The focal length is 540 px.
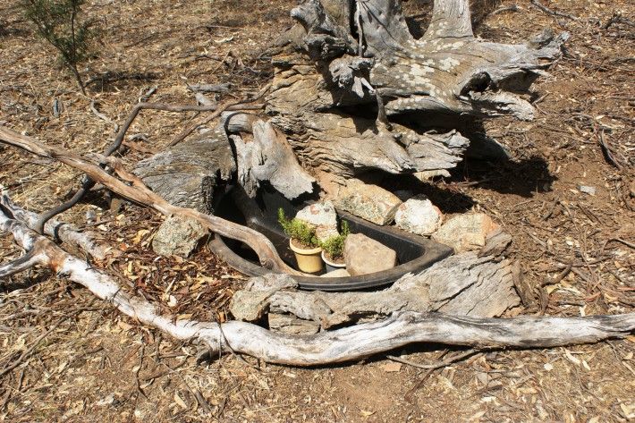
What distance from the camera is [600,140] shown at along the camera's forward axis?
16.3 ft

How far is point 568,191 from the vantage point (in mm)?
4508

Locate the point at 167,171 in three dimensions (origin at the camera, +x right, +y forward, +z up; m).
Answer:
(-1.26, 4.48, 0.34)

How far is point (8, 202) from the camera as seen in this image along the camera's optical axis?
4.61 meters

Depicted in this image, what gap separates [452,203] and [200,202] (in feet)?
6.81

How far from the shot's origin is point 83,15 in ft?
28.6

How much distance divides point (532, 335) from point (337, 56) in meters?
2.29

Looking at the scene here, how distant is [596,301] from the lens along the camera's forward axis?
355cm

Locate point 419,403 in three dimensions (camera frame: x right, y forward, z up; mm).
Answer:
(578, 3047, -1095)

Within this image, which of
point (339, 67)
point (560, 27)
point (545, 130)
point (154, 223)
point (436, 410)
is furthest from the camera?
point (560, 27)

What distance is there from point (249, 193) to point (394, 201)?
1.28 metres

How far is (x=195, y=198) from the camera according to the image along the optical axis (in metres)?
4.36

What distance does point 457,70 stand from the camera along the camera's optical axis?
3736 mm

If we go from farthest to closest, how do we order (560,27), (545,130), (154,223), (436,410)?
(560,27) → (545,130) → (154,223) → (436,410)

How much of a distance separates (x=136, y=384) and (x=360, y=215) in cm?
201

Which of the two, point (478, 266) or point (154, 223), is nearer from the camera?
point (478, 266)

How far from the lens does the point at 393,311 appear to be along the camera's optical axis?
3.28 meters

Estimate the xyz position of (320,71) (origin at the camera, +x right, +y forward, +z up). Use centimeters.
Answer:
(2, 407, 107)

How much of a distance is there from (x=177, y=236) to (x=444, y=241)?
196cm

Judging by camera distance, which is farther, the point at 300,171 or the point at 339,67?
the point at 300,171

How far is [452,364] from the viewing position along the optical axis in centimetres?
326

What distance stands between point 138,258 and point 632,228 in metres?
3.74

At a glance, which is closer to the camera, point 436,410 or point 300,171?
point 436,410
